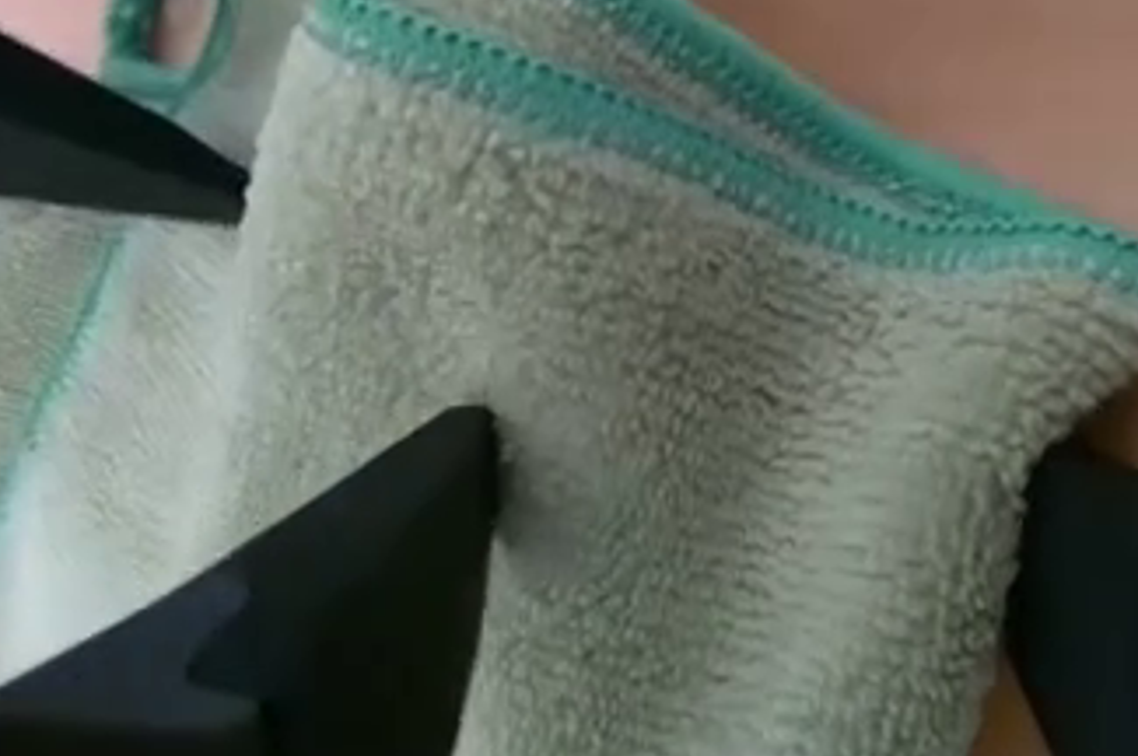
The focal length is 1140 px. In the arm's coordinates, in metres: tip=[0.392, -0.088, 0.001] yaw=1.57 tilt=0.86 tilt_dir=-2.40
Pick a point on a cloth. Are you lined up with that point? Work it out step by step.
Cloth: at (779, 327)
Spot straight below the gripper: (760, 448)
Error right in the picture ≈ 0.004 m
Error up in the picture ≈ 0.011 m
Picture right, in the arm's axes = (cos(yaw), sin(yaw)) = (cos(1.57), sin(1.57)) = (0.001, 1.000)
Picture up, in the arm's axes = (-sin(yaw), cos(yaw)) = (-1.000, 0.001)
Move = error right × picture right + error up × picture up = 0.004 × (0.001, 1.000) + 0.011 × (-1.000, 0.001) = (-0.011, 0.004) m
New position = tip + move = (0.392, -0.088) + (-0.011, 0.004) = (0.381, -0.084) m
Distance to move = √((-0.011)² + 0.004²) = 0.012 m
Lined up (within 0.02 m)? 0.012 < 0.02, so yes
